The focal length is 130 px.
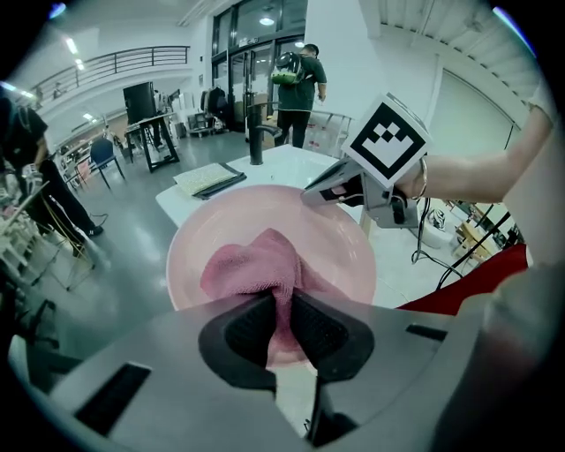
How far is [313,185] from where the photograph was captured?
0.726ft

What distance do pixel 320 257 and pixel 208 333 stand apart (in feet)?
0.64

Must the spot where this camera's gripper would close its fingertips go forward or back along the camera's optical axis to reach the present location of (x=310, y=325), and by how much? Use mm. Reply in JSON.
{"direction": "back", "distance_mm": 33}

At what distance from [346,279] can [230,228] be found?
199mm

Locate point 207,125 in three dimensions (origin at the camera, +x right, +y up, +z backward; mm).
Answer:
(-2229, 2988, -3208)

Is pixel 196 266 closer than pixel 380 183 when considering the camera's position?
No

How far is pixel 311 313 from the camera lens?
0.250 feet

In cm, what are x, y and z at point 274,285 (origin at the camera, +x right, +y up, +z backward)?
(-0.5, -4.5, -9.4)

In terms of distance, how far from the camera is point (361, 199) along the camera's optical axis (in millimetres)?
182

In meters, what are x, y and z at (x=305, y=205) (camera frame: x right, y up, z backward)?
(0.044, 0.035, -0.237)

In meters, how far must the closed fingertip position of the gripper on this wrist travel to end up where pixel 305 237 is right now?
0.13

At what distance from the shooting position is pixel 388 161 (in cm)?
9.8

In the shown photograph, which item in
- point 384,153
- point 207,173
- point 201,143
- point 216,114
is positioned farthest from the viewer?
point 216,114

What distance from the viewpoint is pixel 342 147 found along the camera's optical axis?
115 mm

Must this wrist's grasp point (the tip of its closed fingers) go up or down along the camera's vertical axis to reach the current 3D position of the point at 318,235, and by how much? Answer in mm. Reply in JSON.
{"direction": "up", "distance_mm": 35}

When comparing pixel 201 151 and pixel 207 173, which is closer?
pixel 207 173

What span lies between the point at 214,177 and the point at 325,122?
255.0 cm

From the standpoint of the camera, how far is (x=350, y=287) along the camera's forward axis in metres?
0.17

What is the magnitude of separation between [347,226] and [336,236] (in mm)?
24

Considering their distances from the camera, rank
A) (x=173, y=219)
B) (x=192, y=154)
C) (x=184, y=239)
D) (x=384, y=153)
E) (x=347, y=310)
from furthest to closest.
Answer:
(x=192, y=154), (x=173, y=219), (x=184, y=239), (x=384, y=153), (x=347, y=310)

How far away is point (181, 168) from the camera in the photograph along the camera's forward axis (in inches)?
61.83

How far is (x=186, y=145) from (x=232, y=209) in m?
3.42

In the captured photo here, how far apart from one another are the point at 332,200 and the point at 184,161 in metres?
2.45

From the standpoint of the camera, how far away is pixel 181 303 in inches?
5.24

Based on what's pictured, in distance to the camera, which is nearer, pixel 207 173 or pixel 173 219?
pixel 173 219

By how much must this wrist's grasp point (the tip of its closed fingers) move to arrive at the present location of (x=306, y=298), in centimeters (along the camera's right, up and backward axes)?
(1.0, 0.1, 2.3)

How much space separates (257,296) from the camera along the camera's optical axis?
88mm
